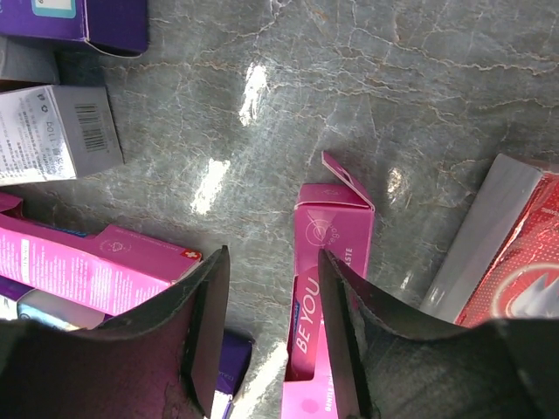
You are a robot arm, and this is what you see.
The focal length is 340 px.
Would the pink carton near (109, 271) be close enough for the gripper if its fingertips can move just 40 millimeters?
no
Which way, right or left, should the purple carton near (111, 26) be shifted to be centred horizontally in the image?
right
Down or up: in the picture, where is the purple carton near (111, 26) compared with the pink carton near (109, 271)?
up
